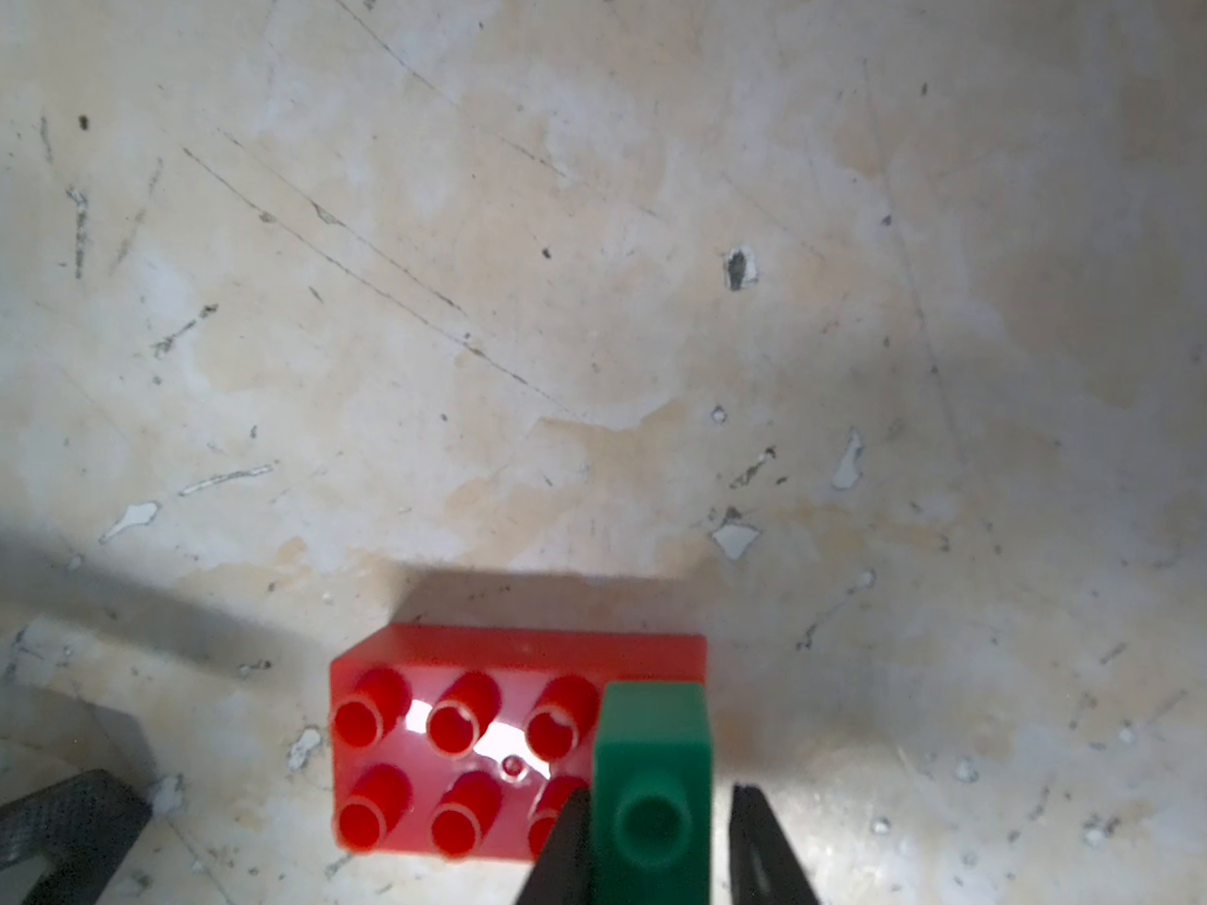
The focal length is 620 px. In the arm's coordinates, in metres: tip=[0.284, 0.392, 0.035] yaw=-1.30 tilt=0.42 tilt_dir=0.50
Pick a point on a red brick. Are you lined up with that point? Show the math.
Red brick: at (465, 744)
Spot straight below the gripper: (651, 822)
Gap right in the image ≈ -0.029 m
Gap up in the image ≈ 0.010 m
Image right, in the arm's axes = (cos(yaw), sin(yaw)) = (cos(-1.30), sin(-1.30)) = (0.267, -0.964)
Image up, in the arm's axes = (-sin(yaw), cos(yaw)) = (0.964, 0.267)
Move = gap right × image right + gap up × image up = -0.029 × (0.267, -0.964) + 0.010 × (0.964, 0.267) = (0.002, 0.031) m
Target = tip + move = (0.284, 0.392) + (0.002, 0.031) = (0.286, 0.423) m
Length of the move = √(0.002² + 0.031²) = 0.031 m
Lined up (within 0.02 m)? 0.031 ≥ 0.02, so no
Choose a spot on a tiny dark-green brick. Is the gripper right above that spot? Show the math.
Tiny dark-green brick: at (654, 794)
Spot straight below the gripper: (651, 822)
Gap right in the image ≈ 0.003 m
Gap up in the image ≈ 0.017 m
Image right, in the arm's axes = (cos(yaw), sin(yaw)) = (cos(-1.30), sin(-1.30)) = (0.267, -0.964)
Image up, in the arm's axes = (-sin(yaw), cos(yaw)) = (0.964, 0.267)
Move = gap right × image right + gap up × image up = 0.003 × (0.267, -0.964) + 0.017 × (0.964, 0.267) = (0.017, 0.002) m
Target = tip + move = (0.284, 0.392) + (0.017, 0.002) = (0.301, 0.394) m
Length of the move = √(0.017² + 0.002²) = 0.017 m
Lined up (within 0.02 m)? 0.017 < 0.02, so yes
